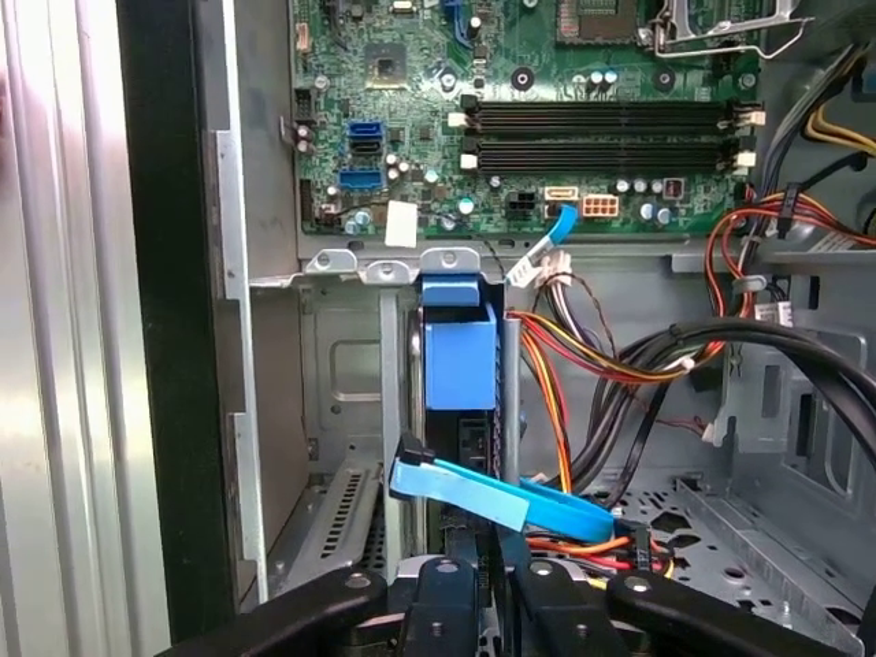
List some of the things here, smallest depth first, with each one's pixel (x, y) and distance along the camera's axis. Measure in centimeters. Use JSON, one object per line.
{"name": "blue plastic drive bracket", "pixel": [511, 507], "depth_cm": 14.1}
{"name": "blue plastic drive bracket", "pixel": [460, 366], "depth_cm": 16.5}
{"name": "black cable bundle", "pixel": [839, 381], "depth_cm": 21.5}
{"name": "red and yellow wire", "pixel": [546, 377], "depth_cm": 28.2}
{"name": "green motherboard", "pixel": [485, 117], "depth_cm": 28.9}
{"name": "black RAM slot", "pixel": [534, 119], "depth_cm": 29.1}
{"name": "black RAM slot", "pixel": [494, 158], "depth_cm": 29.3}

